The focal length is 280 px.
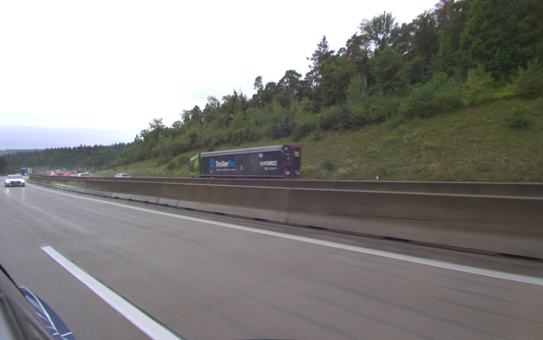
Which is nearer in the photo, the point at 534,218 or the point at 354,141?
the point at 534,218

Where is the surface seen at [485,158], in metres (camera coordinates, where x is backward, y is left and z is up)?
(-24.77, -19.18, 0.90)

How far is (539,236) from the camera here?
15.4 ft

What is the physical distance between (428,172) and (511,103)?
43.3ft

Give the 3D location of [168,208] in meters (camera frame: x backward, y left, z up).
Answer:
(-12.03, 4.23, -1.65)

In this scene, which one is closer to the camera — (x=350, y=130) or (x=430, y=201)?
(x=430, y=201)

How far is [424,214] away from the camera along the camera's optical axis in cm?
579

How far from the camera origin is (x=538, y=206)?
4.69 metres

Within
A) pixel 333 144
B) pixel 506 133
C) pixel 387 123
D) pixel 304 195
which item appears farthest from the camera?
pixel 333 144

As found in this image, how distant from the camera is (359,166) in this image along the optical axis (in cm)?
3208

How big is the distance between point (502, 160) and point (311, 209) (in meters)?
24.7

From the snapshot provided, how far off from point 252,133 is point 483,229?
5108cm

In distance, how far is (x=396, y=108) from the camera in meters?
37.7

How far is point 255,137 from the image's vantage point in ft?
177

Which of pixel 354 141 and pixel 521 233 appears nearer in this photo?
pixel 521 233

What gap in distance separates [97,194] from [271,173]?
14.3 meters

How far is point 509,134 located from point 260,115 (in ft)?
182

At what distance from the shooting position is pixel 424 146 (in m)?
29.6

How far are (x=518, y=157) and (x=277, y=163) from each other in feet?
65.8

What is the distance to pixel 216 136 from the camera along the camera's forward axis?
211 ft

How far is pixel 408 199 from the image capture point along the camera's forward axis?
6.03 m

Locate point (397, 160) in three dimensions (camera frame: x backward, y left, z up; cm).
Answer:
(-2954, -1365, 88)

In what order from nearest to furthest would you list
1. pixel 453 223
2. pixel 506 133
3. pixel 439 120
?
pixel 453 223
pixel 506 133
pixel 439 120
